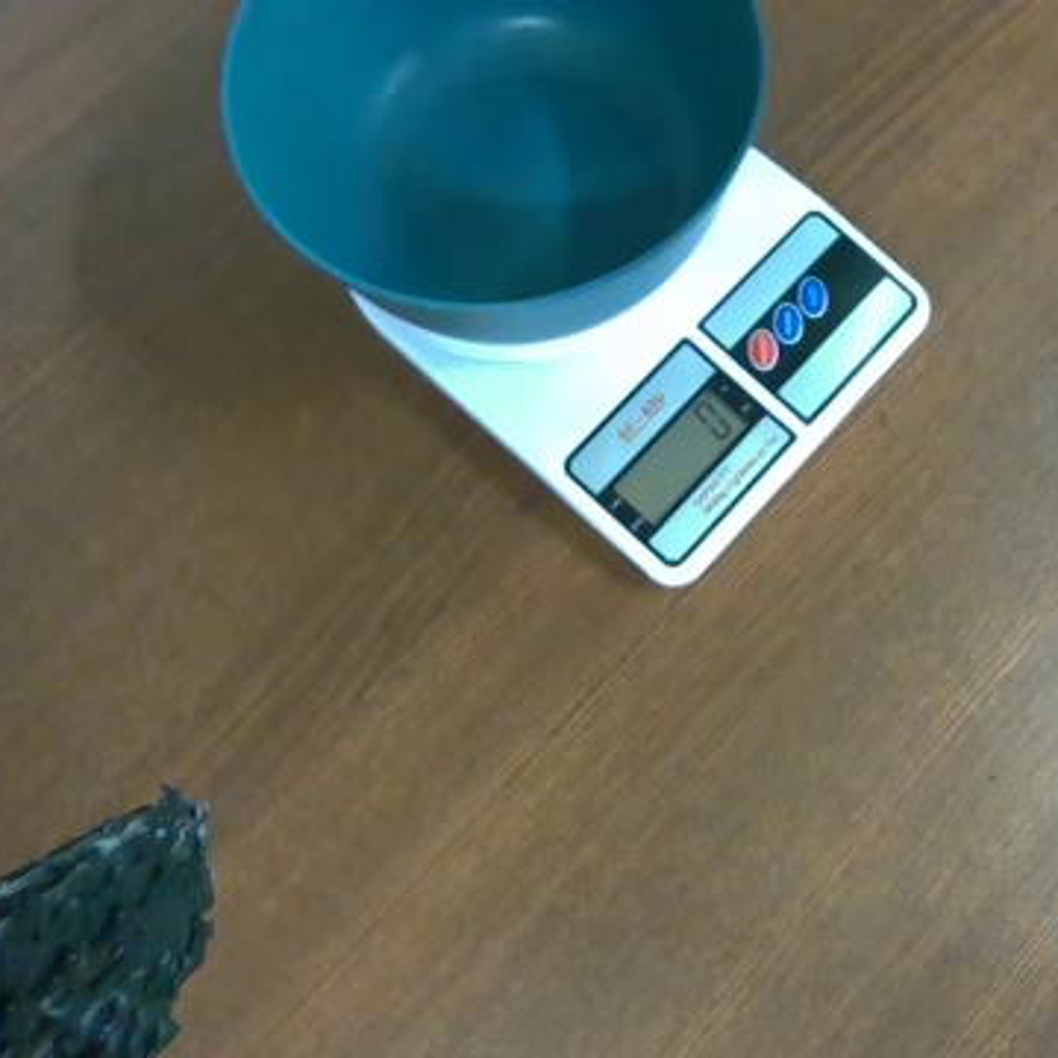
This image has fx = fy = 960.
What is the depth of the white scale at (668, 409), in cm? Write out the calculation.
Actual span ≈ 15.2 cm
Edge pixels: (516, 453), (777, 166)
Apparent span = sqrt((777 - 516)^2 + (453 - 166)^2) = 388 px
Depth = focal length * actual span / apparent span = 960 * 15.2 / 388 = 37.6 cm
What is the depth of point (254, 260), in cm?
39.3
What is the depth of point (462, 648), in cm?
35.0
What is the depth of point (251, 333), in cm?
38.4
